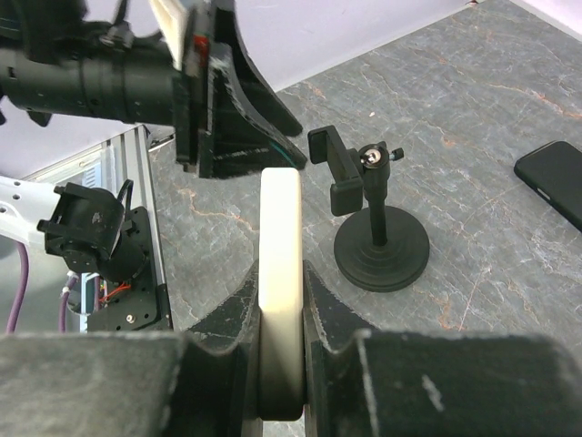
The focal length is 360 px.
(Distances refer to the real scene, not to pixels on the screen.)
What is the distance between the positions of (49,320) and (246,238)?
12.01 inches

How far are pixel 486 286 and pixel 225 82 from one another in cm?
34.2

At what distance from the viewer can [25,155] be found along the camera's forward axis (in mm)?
666

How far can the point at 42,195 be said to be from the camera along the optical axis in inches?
15.26

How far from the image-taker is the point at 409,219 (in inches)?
17.03

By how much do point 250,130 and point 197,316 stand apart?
286 millimetres

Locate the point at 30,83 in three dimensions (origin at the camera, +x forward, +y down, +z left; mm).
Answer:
(214, -82, 157)

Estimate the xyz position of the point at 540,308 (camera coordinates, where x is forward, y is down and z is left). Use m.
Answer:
(0.359, 0.091, -0.256)

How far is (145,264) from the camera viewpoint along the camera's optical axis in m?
0.495

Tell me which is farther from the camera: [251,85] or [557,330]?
[557,330]

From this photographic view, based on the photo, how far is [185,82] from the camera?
0.203 meters

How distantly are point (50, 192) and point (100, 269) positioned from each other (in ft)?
0.351

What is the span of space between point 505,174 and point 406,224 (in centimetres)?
14.7

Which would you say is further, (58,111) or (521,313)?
(521,313)

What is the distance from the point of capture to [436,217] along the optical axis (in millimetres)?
440

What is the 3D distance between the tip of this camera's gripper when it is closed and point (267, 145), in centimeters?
13.6

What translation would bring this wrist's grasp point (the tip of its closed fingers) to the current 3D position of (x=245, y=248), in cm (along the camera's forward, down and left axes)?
(33.5, 2.0, 5.7)

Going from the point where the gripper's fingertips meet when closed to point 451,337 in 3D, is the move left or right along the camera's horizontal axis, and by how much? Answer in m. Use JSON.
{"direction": "right", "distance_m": 0.018}

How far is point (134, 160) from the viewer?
0.642 meters

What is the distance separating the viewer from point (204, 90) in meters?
0.211

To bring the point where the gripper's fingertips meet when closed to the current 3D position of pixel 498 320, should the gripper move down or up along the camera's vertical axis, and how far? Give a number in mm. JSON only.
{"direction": "down", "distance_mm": 83}

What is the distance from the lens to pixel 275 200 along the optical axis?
10.4 cm

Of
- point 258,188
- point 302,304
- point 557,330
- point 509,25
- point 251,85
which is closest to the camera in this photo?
point 302,304

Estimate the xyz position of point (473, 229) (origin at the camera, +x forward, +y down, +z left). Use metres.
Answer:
(0.420, 0.013, -0.218)

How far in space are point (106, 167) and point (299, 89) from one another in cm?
38.0

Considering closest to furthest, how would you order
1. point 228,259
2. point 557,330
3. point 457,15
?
point 557,330 → point 228,259 → point 457,15

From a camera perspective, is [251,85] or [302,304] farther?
[251,85]
